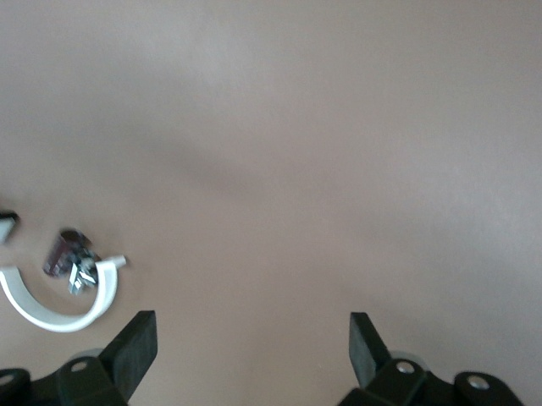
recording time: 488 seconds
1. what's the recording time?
488 seconds
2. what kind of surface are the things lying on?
a plain, smooth beige-grey surface
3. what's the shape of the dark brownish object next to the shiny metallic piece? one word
cylindrical
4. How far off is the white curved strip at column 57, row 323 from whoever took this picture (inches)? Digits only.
17.6
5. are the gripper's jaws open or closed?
open
